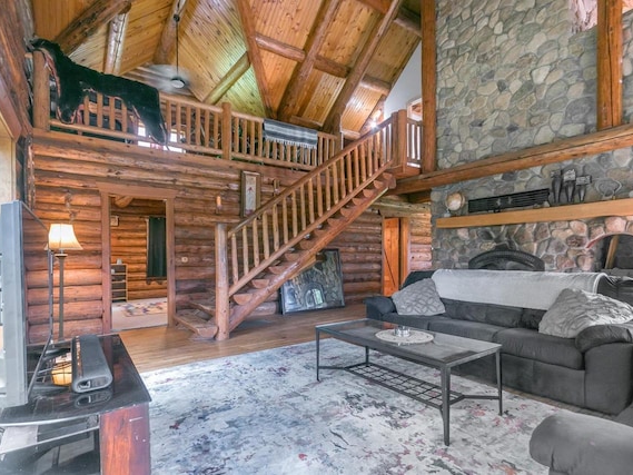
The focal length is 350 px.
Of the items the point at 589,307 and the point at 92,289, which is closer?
the point at 589,307

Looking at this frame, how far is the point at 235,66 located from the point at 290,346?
595 cm

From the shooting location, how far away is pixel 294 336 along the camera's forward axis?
4.59 metres

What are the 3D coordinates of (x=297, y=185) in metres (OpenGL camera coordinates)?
(-0.28, 0.76, -5.02)

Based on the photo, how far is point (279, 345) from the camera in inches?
164

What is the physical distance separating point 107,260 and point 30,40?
111 inches

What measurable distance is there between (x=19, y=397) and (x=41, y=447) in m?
0.44

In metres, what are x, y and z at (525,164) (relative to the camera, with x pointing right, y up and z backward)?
(2.92, 1.03, -4.93)

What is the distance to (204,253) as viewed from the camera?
5618mm

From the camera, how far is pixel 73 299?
4.55 meters

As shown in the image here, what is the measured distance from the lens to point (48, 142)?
4341mm

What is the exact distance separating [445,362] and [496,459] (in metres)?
0.54

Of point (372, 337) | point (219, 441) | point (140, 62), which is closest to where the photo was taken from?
point (219, 441)

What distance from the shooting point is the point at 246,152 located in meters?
5.90

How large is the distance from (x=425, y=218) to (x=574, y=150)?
4619 millimetres

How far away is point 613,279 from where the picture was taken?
319cm

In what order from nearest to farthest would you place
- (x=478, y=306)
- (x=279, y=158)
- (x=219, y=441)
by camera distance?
(x=219, y=441) → (x=478, y=306) → (x=279, y=158)

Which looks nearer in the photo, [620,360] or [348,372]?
[620,360]

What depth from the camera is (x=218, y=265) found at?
14.3 feet

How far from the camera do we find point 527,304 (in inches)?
138

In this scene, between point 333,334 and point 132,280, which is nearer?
point 333,334

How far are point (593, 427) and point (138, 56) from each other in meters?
8.97

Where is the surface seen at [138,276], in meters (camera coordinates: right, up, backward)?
(-4.54, -0.99, -8.75)
